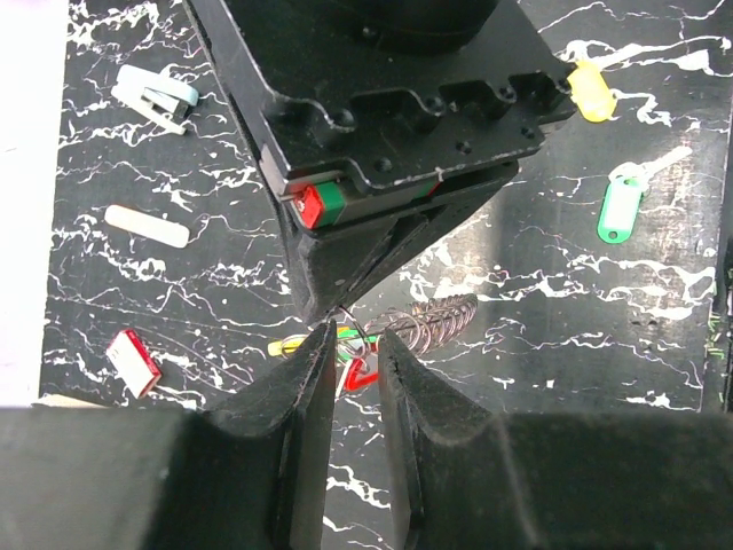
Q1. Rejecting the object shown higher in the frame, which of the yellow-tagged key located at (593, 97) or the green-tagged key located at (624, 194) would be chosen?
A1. the green-tagged key

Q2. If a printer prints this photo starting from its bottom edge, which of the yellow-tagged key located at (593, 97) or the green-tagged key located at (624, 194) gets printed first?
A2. the green-tagged key

